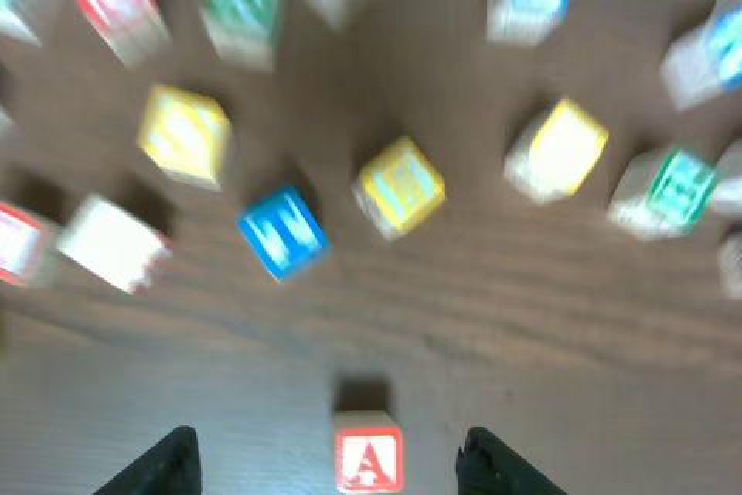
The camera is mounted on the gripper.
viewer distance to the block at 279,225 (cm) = 22.7
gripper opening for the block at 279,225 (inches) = 1.2
